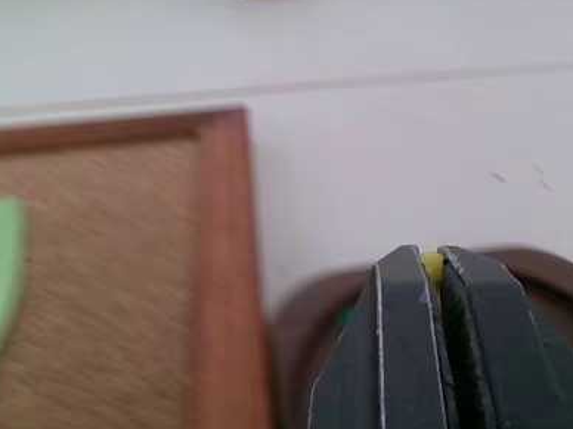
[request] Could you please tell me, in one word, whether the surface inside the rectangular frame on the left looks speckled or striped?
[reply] Speckled
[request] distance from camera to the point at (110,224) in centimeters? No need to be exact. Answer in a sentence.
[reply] The camera is 19 cm from the point at (110,224).
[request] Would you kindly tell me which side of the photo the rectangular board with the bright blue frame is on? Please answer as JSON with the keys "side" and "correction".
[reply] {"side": "left", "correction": "The frame is reddish-brown, not bright blue."}
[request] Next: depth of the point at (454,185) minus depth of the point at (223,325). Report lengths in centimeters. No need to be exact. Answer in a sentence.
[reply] The gap is 7 cm.
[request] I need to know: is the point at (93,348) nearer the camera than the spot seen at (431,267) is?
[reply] no
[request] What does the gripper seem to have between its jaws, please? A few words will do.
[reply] Something yellow, mostly hidden
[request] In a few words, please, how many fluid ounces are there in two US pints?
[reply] 32 US fluid ounces
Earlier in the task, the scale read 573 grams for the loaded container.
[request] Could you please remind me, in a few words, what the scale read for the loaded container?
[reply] 573 grams
